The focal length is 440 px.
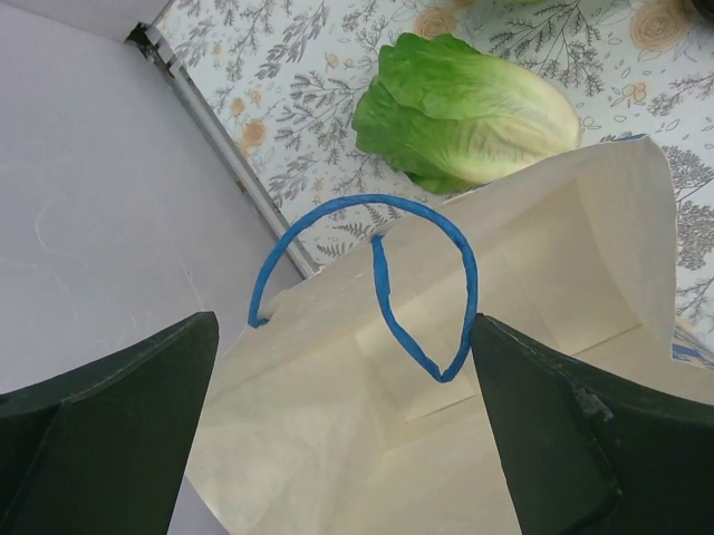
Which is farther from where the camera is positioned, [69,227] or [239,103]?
[239,103]

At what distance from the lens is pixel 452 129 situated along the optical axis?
0.34 metres

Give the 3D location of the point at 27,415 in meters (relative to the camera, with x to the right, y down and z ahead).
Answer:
(-0.047, 0.021, 0.063)

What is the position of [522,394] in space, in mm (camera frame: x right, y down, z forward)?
(43, 30, 107)

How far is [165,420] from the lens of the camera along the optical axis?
0.11m

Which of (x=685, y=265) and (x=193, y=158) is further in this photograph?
(x=193, y=158)

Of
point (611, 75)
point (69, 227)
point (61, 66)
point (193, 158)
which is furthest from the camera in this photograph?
point (193, 158)

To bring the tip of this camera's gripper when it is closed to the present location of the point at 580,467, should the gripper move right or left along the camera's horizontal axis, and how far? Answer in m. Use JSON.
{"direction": "right", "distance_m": 0.045}

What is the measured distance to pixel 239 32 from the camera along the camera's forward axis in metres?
0.49

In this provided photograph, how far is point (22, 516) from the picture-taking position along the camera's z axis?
0.214ft

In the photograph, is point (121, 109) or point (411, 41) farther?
point (121, 109)

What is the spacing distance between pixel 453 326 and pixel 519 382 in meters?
0.32

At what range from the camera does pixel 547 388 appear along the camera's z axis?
0.09 metres

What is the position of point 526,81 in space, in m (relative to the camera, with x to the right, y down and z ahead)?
(0.134, -0.143, 0.327)

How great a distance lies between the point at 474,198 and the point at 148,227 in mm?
321

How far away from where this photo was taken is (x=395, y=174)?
0.45 metres

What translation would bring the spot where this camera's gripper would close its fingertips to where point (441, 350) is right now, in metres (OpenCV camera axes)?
(0.092, 0.059, 0.278)

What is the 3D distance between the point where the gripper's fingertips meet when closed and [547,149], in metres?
0.25

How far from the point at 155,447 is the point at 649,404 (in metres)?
0.10

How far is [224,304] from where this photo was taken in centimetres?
42.5

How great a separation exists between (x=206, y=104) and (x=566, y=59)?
391mm

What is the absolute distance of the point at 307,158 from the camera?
48.4 cm

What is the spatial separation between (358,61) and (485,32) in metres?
0.12

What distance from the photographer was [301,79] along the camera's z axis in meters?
0.47

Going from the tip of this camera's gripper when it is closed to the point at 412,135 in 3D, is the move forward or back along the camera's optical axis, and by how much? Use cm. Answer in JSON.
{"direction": "forward", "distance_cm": 20.4}

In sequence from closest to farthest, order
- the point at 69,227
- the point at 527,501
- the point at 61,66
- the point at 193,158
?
1. the point at 527,501
2. the point at 69,227
3. the point at 61,66
4. the point at 193,158

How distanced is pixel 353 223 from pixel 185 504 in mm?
301
